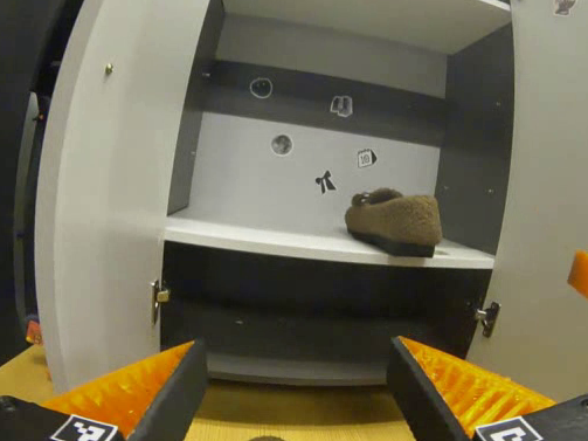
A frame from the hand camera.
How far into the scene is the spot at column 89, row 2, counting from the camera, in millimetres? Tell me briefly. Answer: Roughly 165 millimetres.
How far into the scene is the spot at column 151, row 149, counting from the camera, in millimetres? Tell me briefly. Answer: Roughly 357 millimetres.
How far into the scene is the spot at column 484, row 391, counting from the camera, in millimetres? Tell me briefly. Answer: Roughly 98 millimetres.
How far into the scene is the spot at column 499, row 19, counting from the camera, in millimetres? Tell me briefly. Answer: Roughly 496 millimetres.
